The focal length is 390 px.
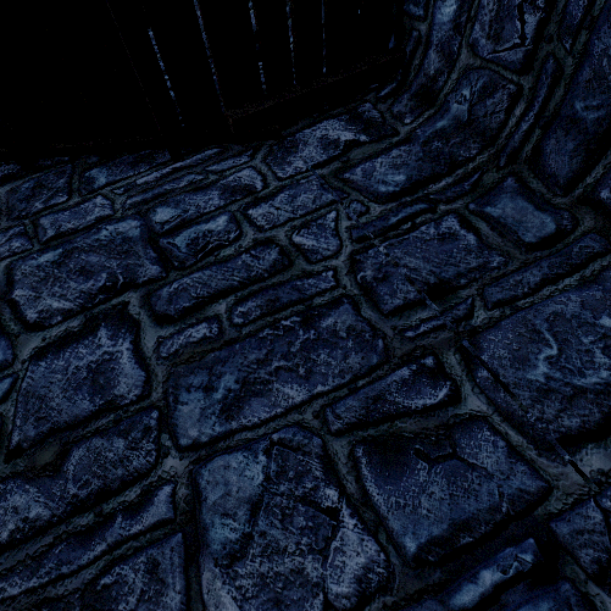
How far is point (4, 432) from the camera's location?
2.03 metres

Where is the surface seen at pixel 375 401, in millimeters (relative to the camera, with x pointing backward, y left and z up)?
(-1987, -344, -493)

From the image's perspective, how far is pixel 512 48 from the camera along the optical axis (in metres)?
2.63

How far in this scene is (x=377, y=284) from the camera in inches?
95.3

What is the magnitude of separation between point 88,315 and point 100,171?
1629mm

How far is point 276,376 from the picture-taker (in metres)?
2.11

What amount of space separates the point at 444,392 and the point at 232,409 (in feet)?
3.56

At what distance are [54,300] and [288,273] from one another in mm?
1627

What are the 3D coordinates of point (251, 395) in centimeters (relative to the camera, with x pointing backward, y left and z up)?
(-205, 29, -49)

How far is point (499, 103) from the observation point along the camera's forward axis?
9.30ft

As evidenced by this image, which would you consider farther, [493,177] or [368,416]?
[493,177]

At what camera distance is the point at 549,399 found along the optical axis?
6.35 ft

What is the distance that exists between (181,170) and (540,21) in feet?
8.53

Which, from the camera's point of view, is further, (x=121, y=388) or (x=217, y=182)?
(x=217, y=182)

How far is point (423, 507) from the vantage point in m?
1.69

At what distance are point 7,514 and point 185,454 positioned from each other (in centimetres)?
92

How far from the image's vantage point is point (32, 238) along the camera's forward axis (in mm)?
2975

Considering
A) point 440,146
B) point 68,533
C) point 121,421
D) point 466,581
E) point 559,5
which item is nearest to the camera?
point 466,581

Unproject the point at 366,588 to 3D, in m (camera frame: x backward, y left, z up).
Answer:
(-1.53, -0.24, -1.14)

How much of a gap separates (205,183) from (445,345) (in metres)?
2.22

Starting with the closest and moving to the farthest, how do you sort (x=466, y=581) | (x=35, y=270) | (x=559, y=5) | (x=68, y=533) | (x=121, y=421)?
1. (x=466, y=581)
2. (x=68, y=533)
3. (x=121, y=421)
4. (x=559, y=5)
5. (x=35, y=270)

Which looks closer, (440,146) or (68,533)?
(68,533)

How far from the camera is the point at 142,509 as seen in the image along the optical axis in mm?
1754
